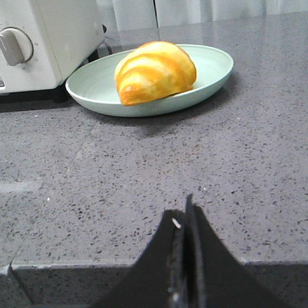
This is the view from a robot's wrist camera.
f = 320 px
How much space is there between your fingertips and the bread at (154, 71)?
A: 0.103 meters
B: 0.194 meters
B

